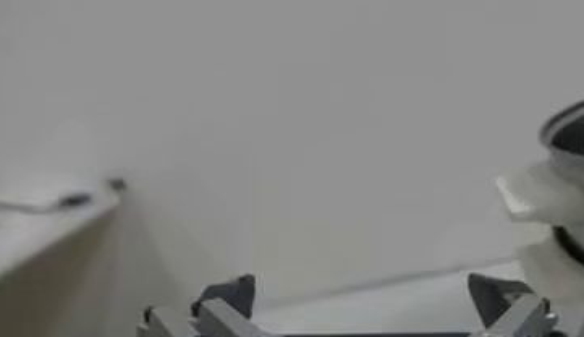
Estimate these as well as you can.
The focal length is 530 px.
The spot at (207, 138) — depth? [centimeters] Roughly 70.8 cm
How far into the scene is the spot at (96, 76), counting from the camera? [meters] Roughly 0.718 m
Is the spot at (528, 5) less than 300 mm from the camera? No
